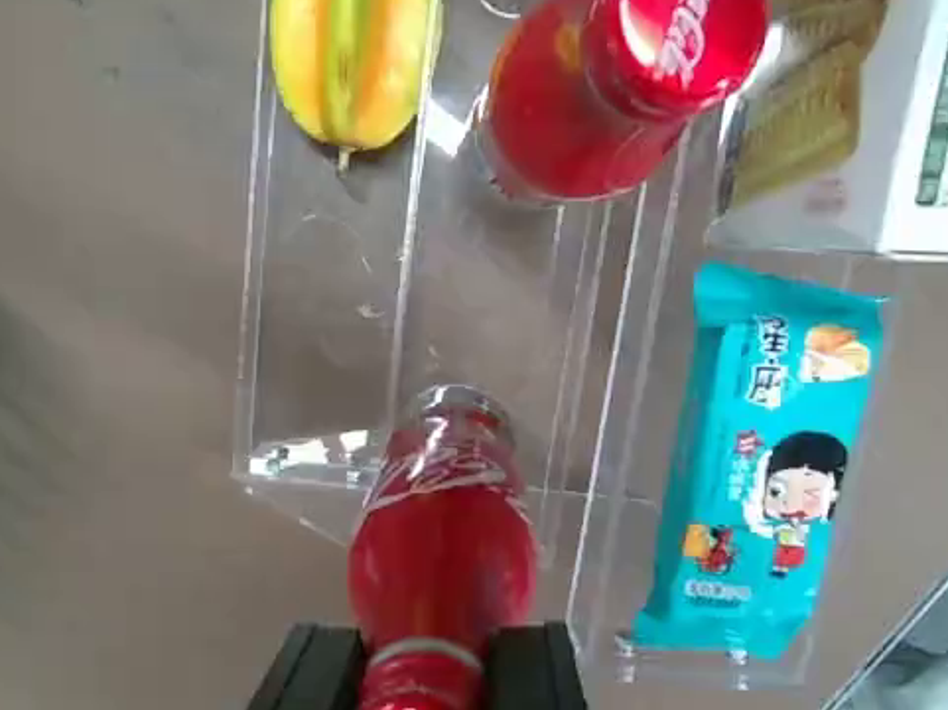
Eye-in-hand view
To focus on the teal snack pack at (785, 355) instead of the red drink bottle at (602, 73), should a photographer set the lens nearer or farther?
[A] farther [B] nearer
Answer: A
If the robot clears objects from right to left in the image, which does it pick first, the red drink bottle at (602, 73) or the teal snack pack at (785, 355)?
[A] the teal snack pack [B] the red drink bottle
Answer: A
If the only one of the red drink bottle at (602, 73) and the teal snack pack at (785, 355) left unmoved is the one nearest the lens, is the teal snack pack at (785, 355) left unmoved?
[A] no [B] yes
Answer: A
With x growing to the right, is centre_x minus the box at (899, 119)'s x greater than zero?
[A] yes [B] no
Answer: B
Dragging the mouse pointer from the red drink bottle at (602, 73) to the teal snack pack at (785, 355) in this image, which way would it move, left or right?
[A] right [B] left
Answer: A
